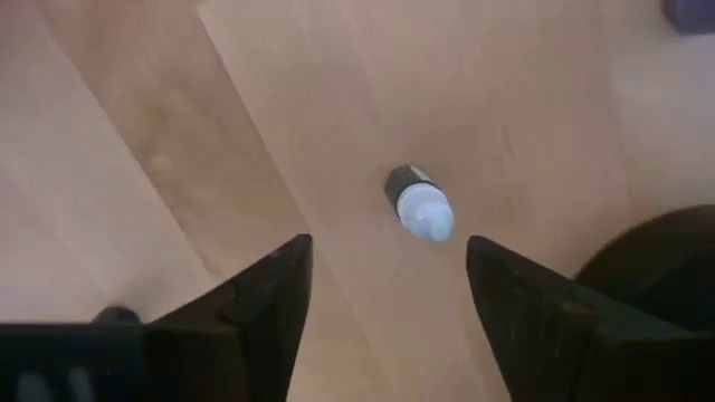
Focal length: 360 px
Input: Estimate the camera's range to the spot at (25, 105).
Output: 0.129 m
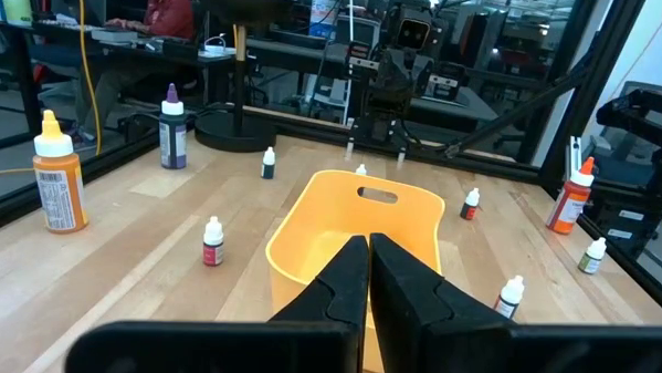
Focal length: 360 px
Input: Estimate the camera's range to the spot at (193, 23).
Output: 2.344 m
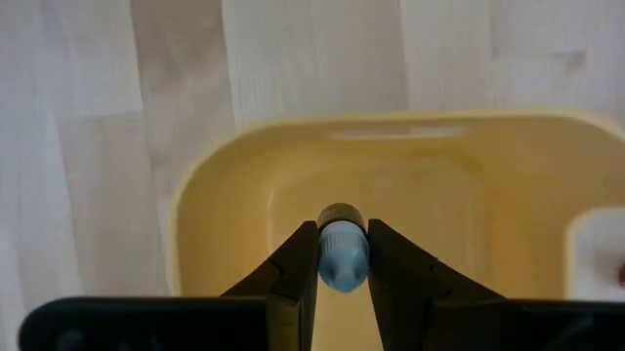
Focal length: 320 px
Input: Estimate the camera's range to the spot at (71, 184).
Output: 0.168 m
